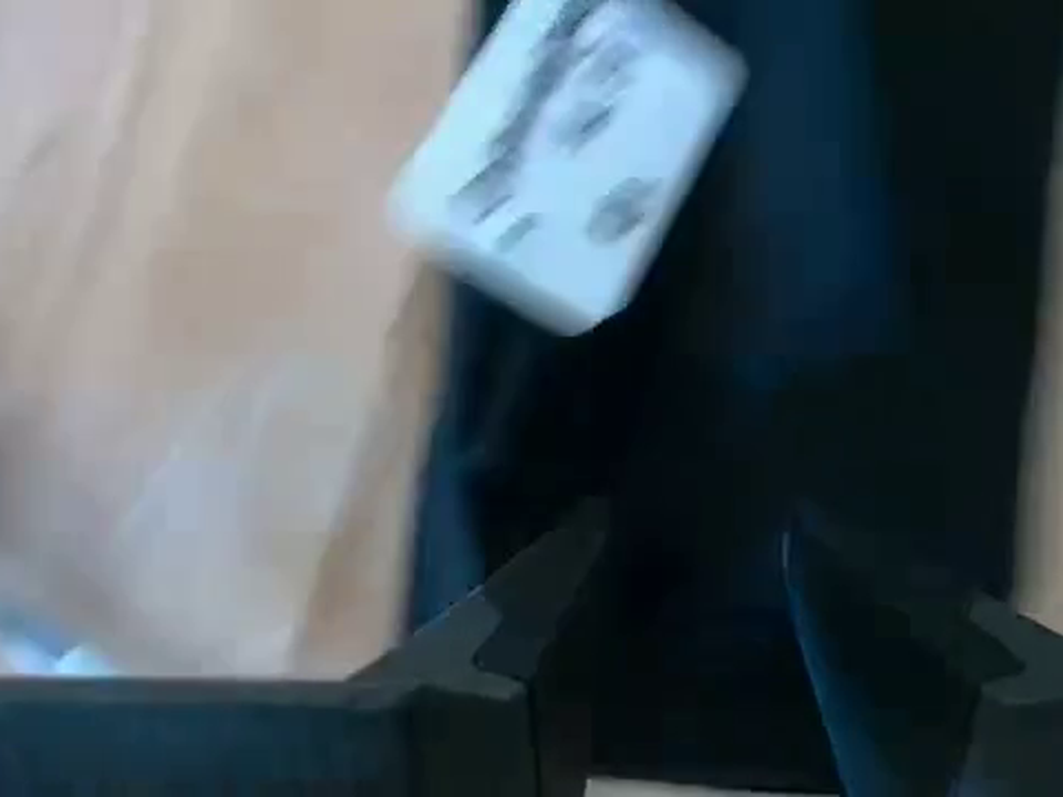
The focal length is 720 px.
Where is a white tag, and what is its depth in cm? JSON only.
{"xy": [550, 240], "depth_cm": 12.7}
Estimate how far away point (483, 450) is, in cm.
13.0
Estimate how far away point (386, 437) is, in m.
0.13
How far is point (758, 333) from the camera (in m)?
0.13
